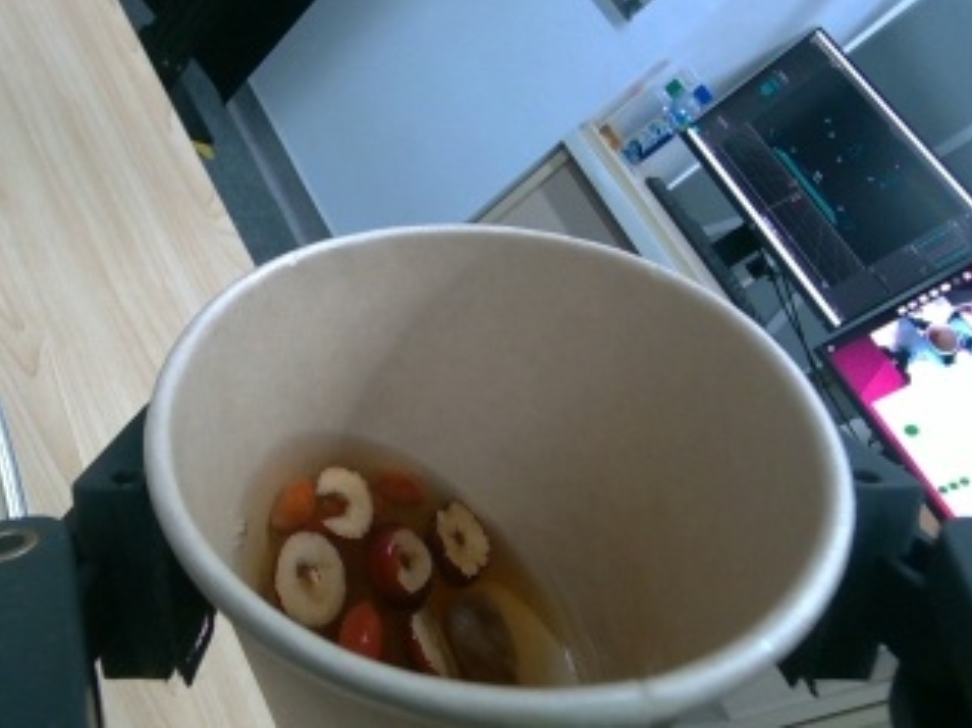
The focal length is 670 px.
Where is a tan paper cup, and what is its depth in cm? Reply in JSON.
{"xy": [499, 353], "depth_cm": 11.4}
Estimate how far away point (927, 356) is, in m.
1.354
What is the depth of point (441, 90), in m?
1.488
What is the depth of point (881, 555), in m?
0.070
